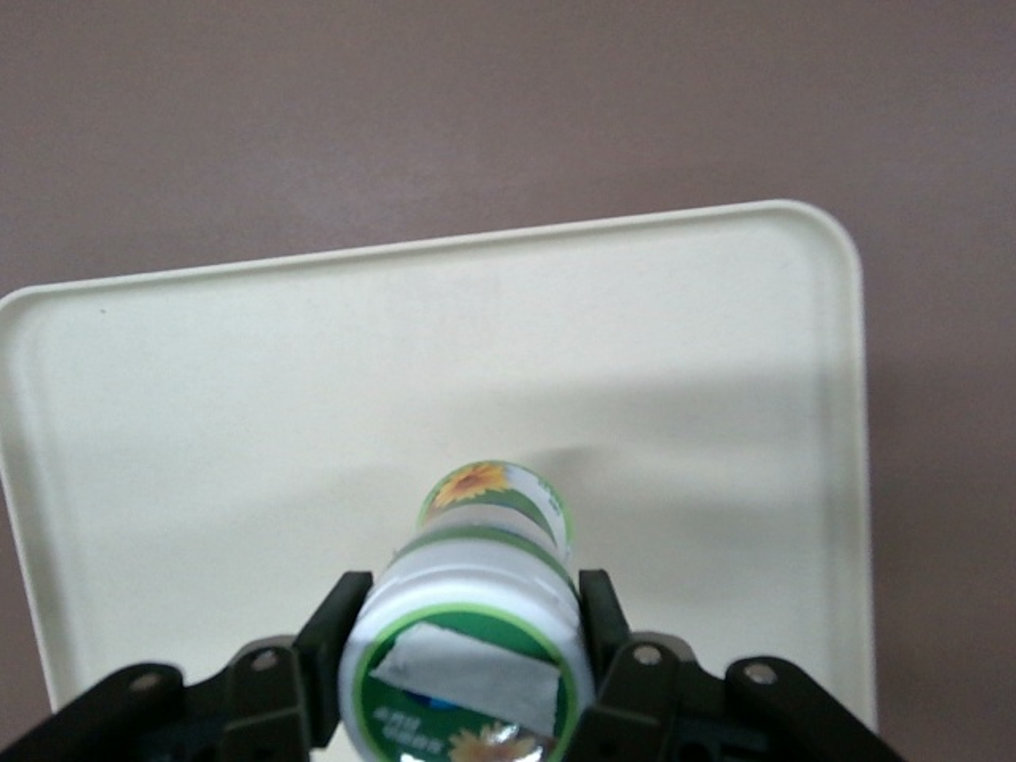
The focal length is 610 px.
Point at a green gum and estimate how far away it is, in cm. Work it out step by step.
Pixel: (472, 610)
Edges: (361, 611), (578, 611)
Size in pixels = 578 - 361 = 217 px
Physical size ≈ 4.5 cm
Depth = focal length * physical size / size in pixels = 610 * 4.5 / 217 = 12.6 cm
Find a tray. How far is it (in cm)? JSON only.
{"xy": [240, 399], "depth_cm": 27.8}
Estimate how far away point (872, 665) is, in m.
0.282
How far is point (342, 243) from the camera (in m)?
0.269
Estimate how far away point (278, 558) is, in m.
0.287
